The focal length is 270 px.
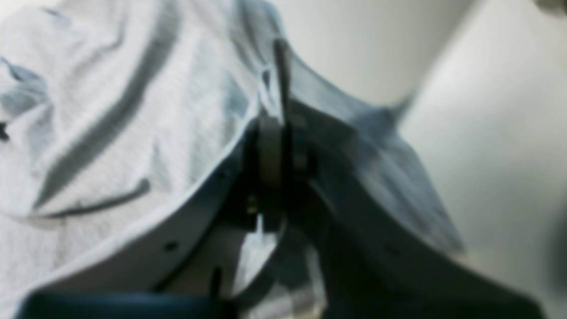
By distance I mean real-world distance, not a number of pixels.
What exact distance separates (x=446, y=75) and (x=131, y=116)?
24.5 cm

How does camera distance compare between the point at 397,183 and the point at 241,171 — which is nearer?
the point at 241,171

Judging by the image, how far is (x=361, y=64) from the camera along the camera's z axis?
197 millimetres

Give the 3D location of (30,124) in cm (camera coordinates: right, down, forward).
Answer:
(-23.0, -3.1, 24.1)

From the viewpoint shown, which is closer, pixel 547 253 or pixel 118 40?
pixel 547 253

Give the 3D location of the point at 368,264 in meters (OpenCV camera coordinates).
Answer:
(0.017, 0.021, 0.056)

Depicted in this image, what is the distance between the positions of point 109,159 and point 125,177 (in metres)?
0.036

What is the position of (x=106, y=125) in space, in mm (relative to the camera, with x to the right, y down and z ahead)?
(-152, -29, 232)

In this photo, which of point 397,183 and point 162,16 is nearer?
point 397,183

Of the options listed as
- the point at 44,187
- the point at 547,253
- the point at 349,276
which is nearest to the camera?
the point at 349,276

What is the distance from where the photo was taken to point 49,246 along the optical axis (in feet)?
0.717

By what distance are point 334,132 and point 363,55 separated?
0.234 ft

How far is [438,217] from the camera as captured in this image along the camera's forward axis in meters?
0.170

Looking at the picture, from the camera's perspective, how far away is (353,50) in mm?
200

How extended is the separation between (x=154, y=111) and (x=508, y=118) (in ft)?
0.830

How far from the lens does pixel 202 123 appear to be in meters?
0.193

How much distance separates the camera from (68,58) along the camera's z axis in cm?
26.0

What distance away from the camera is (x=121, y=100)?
0.229 metres

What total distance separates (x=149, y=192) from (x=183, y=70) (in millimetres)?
101

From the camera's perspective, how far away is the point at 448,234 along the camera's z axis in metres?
0.171

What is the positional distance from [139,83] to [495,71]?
266 millimetres

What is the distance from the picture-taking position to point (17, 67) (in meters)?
0.280

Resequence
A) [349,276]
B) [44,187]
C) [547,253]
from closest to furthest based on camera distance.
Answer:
[349,276]
[547,253]
[44,187]
